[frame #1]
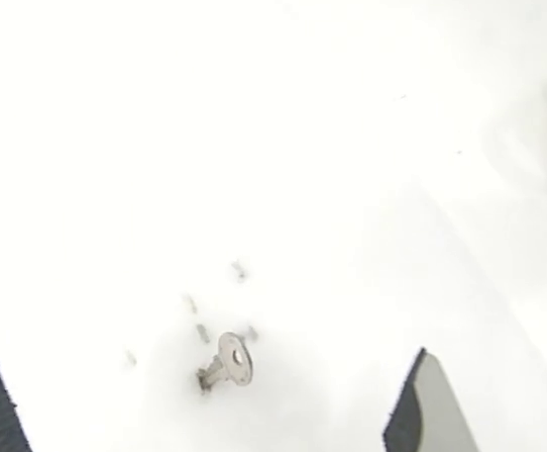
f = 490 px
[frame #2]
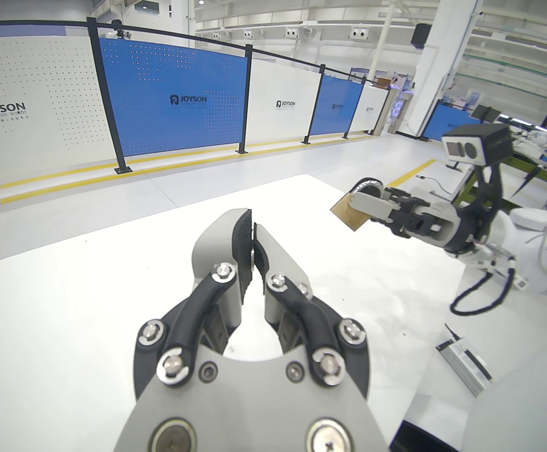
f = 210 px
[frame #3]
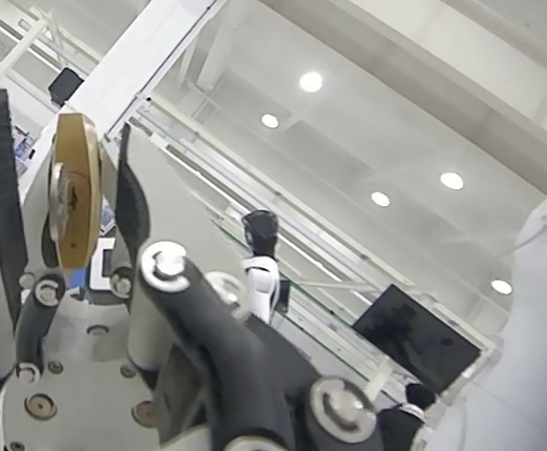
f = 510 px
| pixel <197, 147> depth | 8.43 m |
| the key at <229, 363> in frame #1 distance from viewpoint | 0.18 m |
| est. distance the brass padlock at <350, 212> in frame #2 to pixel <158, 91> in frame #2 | 2.19 m |
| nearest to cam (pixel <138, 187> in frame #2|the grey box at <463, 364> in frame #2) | The grey box at <463, 364> in frame #2 |
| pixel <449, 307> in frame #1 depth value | 0.18 m |
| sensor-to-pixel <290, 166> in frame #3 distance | 8.79 m |
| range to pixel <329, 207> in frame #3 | 8.97 m |
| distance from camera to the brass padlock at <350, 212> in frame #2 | 0.27 m |
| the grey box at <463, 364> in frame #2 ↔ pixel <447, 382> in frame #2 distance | 0.11 m |
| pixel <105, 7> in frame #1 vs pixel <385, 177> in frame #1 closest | Pixel <385, 177> in frame #1 |
